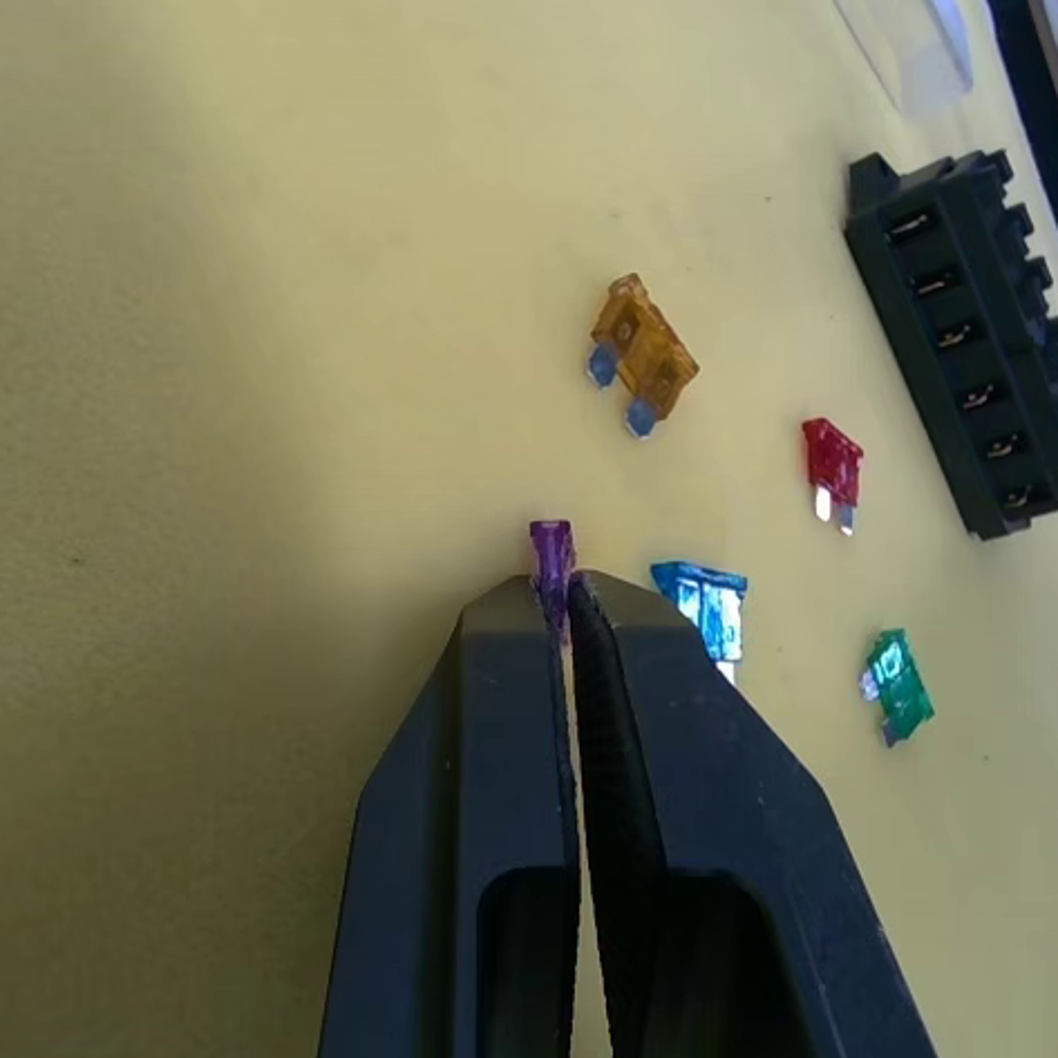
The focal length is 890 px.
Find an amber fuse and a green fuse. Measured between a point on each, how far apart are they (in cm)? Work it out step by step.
Amber fuse: at (640, 350), depth ≈ 12.5 cm
Green fuse: at (898, 685), depth ≈ 16.4 cm
Difference across the image ≈ 7.8 cm
Depth difference = 16.4 - 12.5 = 3.9 cm
Straight-line distance = sqrt(difference across the image^2 + depth difference^2) = sqrt(7.8^2 + 3.9^2) = 8.7 cm
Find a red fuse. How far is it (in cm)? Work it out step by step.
Pixel: (833, 466)
Opposite edges: (830, 422), (841, 531)
Size in the image = sqrt((841 - 830)^2 + (531 - 422)^2) = 110 px
Actual size ≈ 2.1 cm
Distance = focal length * actual size / size in the image = 890 * 2.1 / 110 = 17.0 cm
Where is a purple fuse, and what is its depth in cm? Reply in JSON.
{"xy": [549, 555], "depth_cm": 10.1}
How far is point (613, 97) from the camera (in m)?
0.15
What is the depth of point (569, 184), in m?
0.13
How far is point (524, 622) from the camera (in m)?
0.09
